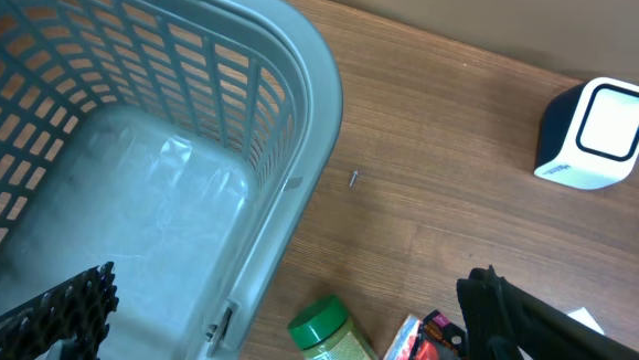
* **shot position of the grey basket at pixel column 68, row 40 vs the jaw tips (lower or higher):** higher
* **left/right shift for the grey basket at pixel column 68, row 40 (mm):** left 196
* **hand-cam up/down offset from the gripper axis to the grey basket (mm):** up 30
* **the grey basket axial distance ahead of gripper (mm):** 265
